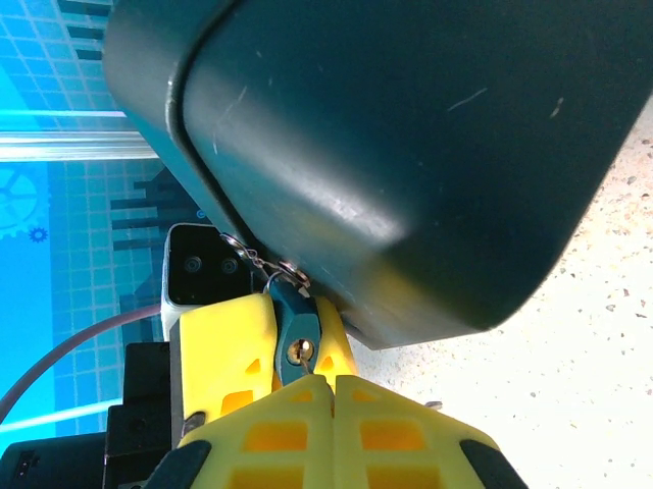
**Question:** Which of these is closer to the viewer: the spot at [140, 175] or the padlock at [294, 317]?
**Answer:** the padlock at [294, 317]

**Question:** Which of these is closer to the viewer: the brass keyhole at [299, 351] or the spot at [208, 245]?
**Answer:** the brass keyhole at [299, 351]

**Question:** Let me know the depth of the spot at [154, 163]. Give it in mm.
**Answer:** roughly 840 mm

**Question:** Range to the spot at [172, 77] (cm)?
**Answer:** roughly 6.3 cm

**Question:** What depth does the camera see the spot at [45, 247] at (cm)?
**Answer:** roughly 74.0 cm

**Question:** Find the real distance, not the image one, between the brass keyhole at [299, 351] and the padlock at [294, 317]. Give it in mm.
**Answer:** roughly 12 mm

